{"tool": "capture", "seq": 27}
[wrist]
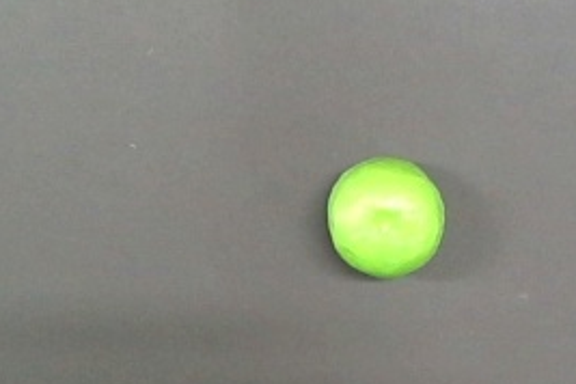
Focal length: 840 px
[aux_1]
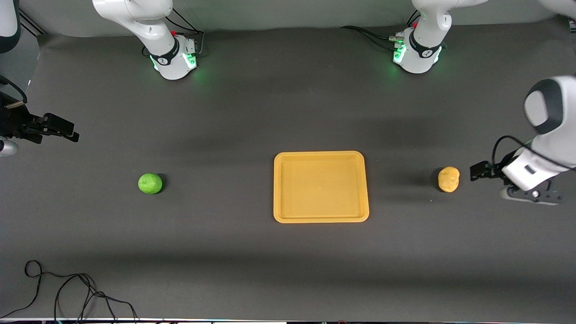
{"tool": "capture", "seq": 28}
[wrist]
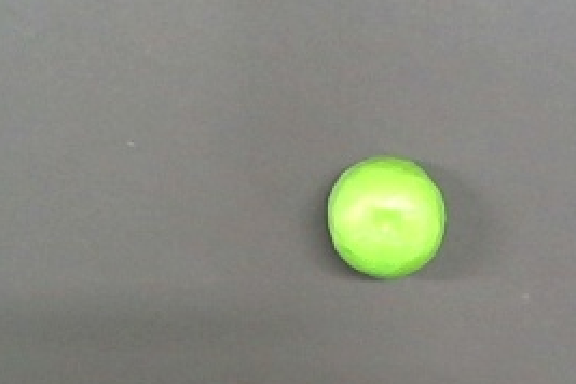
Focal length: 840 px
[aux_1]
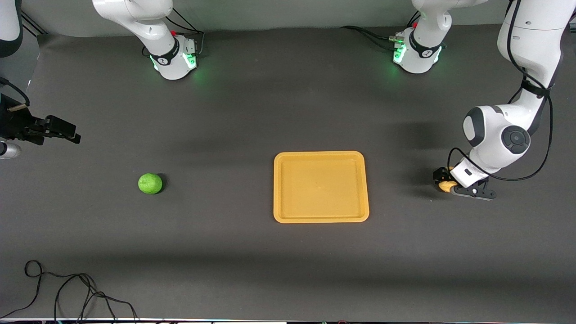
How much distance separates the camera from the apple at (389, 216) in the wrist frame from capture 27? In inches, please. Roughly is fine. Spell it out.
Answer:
Twenty inches
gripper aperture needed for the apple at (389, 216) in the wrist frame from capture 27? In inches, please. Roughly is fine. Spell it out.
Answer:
Three inches
